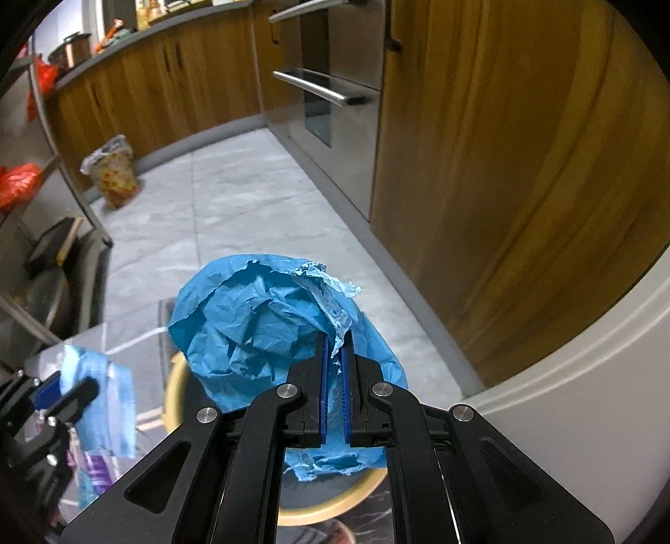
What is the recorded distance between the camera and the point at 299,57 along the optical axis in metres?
0.55

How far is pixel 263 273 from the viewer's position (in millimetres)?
123

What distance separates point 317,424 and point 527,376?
0.826 ft

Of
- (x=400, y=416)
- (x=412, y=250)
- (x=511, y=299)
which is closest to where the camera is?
(x=400, y=416)

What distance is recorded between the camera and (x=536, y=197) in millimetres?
201

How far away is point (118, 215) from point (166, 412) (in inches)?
45.22

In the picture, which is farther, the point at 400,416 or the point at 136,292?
the point at 136,292

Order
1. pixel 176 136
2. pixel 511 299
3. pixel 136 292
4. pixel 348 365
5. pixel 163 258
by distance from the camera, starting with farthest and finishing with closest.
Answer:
pixel 176 136, pixel 163 258, pixel 136 292, pixel 511 299, pixel 348 365

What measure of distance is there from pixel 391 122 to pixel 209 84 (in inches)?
45.45

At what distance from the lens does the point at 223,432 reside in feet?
0.20

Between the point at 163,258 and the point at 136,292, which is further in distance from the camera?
the point at 163,258

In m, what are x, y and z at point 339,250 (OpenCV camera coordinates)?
(0.011, -0.060, 0.713)

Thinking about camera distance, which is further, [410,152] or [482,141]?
[410,152]

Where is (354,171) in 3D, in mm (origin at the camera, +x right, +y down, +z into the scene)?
(45, -234, 574)

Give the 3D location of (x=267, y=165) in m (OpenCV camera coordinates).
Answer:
(-0.285, -0.453, 1.012)

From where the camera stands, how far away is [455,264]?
0.37 meters

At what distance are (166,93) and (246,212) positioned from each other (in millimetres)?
872

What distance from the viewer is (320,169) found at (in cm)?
78.6

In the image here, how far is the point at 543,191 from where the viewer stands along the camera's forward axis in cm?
19.1

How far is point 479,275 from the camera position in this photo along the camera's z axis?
0.33m

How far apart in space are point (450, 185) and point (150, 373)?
48.9 cm

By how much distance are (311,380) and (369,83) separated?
1.553ft

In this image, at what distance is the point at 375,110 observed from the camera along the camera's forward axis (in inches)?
15.59
